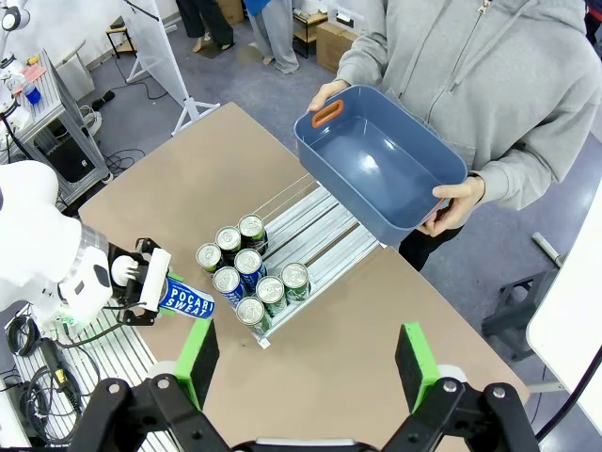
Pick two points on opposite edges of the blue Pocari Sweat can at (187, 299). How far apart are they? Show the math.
Real size ~ 4.7 cm
Opposite edges: (183, 313), (192, 287)
Size in the image = sqrt((192 - 183)**2 + (313 - 287)**2) = 28 px
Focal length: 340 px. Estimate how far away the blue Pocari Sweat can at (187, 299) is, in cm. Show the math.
Depth = focal length * real size / size in the image = 340 * 4.7 / 28 = 57.1 cm
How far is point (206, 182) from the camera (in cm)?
88.6
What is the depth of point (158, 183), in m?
0.892
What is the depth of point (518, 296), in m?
1.577
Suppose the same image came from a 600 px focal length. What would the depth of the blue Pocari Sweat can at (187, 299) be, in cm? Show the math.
Depth = focal length * real size / size in the image = 600 * 4.7 / 28 = 100.7 cm
